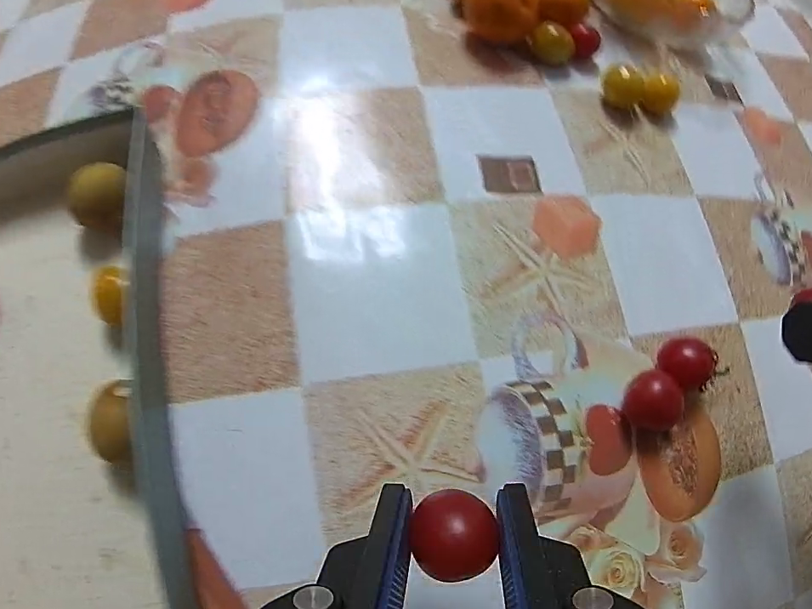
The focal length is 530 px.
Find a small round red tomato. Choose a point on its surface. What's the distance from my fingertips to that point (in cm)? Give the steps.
Where the fingertips would meet: at (453, 501), depth ≈ 13.1 cm
Small round red tomato: at (456, 533), depth ≈ 10.6 cm
Forward = object depth - fingertip depth = 10.6 - 13.1 = -2.5 cm
Right of the fingertips ≈ 0.1 cm
Down from the fingertips ≈ 0.1 cm
Straight-line distance = √(forward² + right² + down²) = √((-2.5)² + 0.1² + 0.1²) = 2.5 cm
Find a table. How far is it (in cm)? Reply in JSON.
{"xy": [365, 167], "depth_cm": 20.1}
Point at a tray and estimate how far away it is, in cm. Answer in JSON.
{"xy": [25, 463], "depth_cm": 14.2}
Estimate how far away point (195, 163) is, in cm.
18.9
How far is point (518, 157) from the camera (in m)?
0.22
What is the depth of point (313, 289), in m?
0.18
